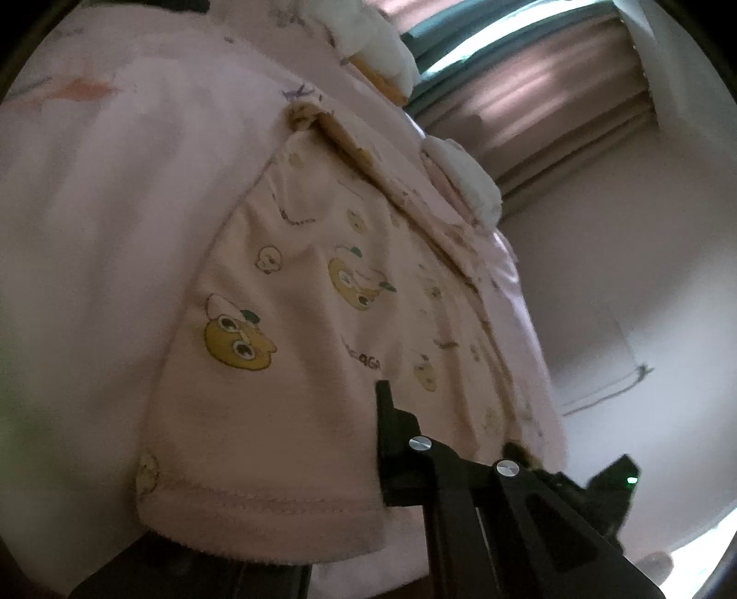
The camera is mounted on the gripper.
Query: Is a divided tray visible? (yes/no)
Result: no
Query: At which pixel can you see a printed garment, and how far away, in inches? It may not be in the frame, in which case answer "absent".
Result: <332, 332>, 4.1 in
